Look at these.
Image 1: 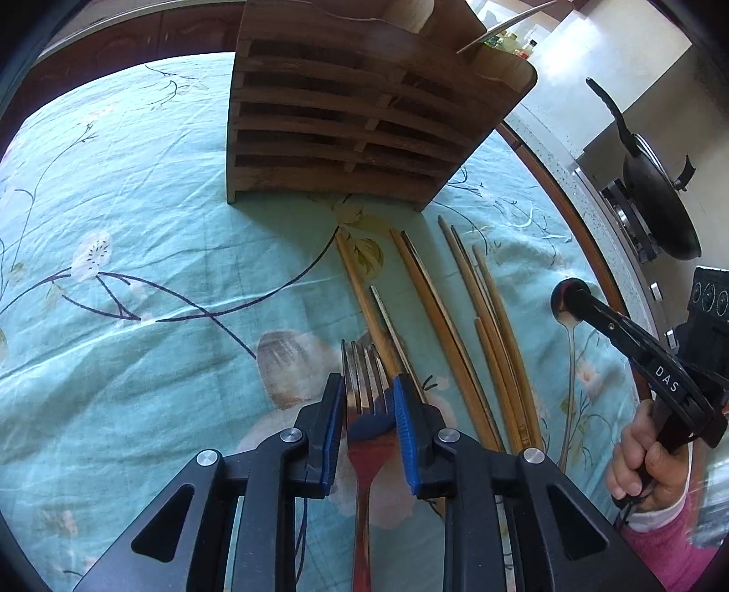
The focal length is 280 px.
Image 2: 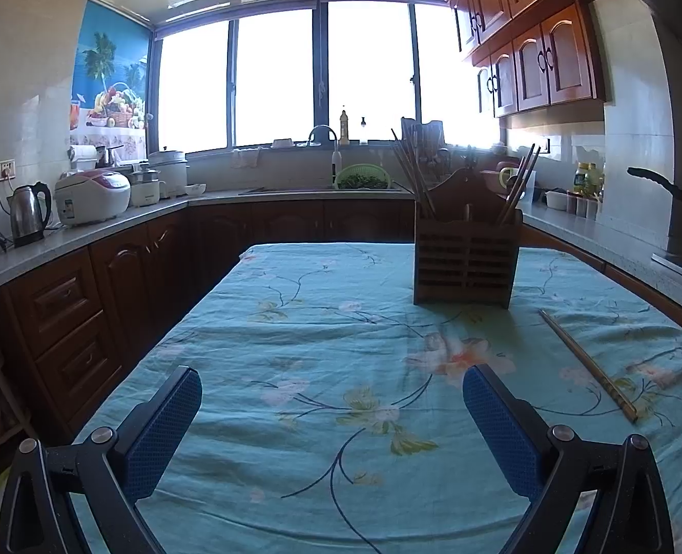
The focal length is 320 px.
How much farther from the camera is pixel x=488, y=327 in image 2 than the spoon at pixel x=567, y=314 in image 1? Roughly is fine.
189 mm.
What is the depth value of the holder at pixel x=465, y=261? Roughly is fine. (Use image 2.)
401 mm.
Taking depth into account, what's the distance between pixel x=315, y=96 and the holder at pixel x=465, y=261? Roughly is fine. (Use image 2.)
1962 mm.
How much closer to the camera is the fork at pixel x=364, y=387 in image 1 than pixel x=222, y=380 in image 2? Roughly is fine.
140 mm.
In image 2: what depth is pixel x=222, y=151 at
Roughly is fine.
1953 mm.
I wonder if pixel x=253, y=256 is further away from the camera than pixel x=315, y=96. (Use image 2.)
No.
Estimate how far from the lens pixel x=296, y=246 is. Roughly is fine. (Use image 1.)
147 mm.
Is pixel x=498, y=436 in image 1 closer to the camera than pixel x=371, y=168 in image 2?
Yes.
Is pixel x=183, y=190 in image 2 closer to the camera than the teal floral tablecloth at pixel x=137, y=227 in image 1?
No.
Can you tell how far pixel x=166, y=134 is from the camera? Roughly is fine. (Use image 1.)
138 mm.
